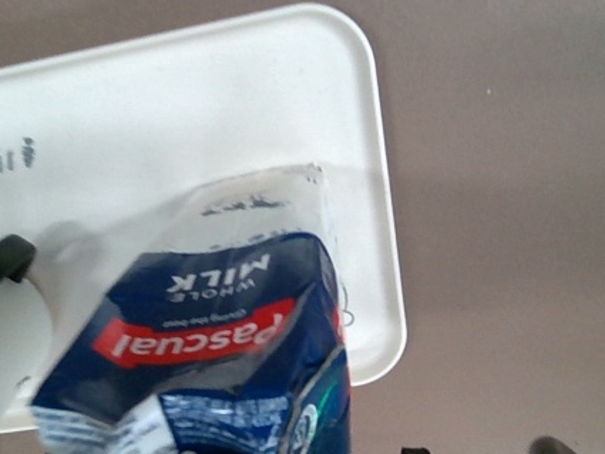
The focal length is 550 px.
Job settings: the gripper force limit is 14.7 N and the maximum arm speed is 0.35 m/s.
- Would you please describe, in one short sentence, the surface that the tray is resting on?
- The tray is resting on a plain, brownish-grey surface.
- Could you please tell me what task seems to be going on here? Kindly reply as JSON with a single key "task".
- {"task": "handling a milk carton over a white tray, perhaps to pick it up or set it down"}
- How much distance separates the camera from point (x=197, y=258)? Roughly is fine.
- 17 centimeters.
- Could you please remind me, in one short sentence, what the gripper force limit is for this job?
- The gripper force limit for this job is 14.7 N.
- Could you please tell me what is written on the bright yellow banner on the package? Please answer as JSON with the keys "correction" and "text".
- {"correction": "The banner is red, not yellow.", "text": "Pascual"}
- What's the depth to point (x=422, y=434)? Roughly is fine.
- 37 centimeters.
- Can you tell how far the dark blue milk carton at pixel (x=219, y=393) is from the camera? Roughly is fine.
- 11 centimeters.
